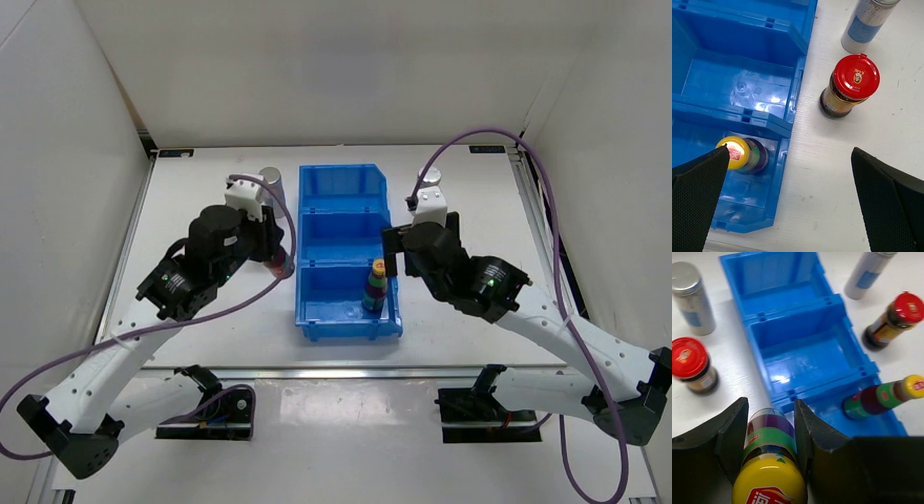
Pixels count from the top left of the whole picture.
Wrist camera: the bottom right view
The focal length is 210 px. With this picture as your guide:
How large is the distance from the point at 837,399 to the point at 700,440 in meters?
0.415

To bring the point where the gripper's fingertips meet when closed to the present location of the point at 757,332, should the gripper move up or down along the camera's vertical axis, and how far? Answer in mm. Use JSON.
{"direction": "up", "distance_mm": 105}

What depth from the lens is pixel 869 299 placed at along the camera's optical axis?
0.575 m

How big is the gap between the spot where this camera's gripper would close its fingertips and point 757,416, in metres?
0.022

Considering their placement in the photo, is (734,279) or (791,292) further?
(791,292)

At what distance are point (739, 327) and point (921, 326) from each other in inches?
18.94

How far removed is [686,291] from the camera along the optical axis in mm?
316

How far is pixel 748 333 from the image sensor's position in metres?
0.350

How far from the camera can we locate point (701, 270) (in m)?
0.495

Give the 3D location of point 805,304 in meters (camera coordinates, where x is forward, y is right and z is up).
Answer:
(0.394, 0.014, 0.139)

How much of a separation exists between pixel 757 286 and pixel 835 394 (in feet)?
1.029

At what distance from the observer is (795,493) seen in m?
0.085

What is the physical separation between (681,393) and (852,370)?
338 mm

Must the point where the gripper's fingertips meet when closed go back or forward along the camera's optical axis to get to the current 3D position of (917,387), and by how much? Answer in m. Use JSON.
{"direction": "forward", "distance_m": 0.140}

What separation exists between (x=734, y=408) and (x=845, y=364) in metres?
0.410

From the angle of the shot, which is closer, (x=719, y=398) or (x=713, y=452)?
(x=713, y=452)

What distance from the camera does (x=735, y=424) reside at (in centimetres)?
10.5

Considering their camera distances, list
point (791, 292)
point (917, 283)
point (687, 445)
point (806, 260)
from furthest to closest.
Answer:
point (917, 283) > point (791, 292) > point (806, 260) > point (687, 445)

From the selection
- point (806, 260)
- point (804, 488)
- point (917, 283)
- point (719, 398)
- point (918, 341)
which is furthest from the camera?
point (917, 283)

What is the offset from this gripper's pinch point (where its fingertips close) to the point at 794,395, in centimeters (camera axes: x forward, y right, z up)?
(18.7, 1.4, -0.9)

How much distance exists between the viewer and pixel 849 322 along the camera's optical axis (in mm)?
471

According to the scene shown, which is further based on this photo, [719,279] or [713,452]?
[719,279]

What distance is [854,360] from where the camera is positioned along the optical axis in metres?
0.475

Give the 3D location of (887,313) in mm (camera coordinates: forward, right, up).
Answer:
(429, 178, 130)

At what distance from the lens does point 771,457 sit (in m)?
0.091

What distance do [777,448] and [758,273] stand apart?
0.449 metres

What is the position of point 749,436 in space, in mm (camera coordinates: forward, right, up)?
(128, -31, -37)
